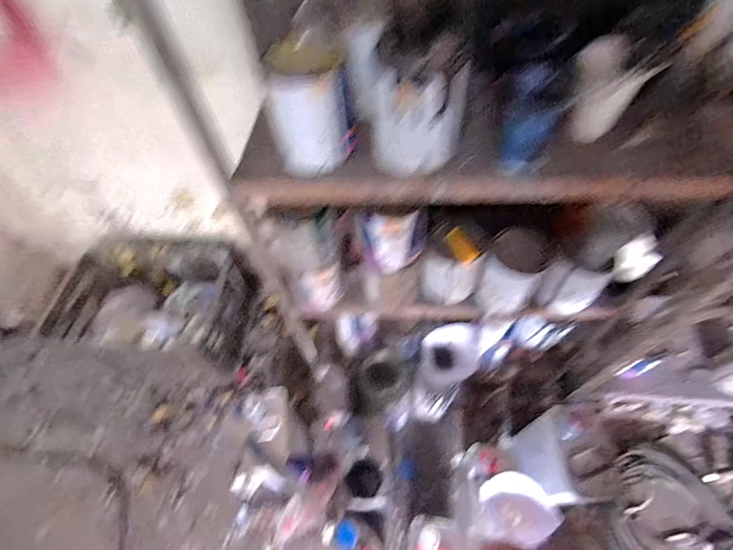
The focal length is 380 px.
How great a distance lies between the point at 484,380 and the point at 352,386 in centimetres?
38.1

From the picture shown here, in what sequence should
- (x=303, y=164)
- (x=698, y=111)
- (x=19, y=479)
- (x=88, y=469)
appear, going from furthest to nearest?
1. (x=19, y=479)
2. (x=88, y=469)
3. (x=698, y=111)
4. (x=303, y=164)

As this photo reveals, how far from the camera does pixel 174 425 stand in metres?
1.105

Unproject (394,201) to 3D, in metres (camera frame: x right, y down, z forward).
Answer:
(0.038, -0.100, 0.508)

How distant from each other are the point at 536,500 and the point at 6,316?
5.664ft

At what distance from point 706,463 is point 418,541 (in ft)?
2.563

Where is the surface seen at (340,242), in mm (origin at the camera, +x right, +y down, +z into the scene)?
(-47, -60, 691)

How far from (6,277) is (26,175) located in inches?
19.83

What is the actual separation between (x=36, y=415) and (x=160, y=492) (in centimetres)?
57.2

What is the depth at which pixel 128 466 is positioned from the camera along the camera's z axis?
3.449ft

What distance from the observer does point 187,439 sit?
3.557ft

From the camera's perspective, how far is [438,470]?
1024 millimetres

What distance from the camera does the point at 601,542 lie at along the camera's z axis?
0.901 m

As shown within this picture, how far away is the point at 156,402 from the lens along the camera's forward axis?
1.133m

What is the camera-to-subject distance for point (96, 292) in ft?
3.844

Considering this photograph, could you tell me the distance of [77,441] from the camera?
42.40 inches

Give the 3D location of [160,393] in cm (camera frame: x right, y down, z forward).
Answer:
(-62.4, 35.9, 114.1)

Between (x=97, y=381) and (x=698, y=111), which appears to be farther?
(x=97, y=381)

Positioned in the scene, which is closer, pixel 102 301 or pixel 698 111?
pixel 698 111

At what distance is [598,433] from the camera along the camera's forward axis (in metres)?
0.730

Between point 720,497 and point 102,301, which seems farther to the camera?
point 102,301

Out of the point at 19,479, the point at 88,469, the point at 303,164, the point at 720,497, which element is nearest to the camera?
the point at 303,164

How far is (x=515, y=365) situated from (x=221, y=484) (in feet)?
2.854
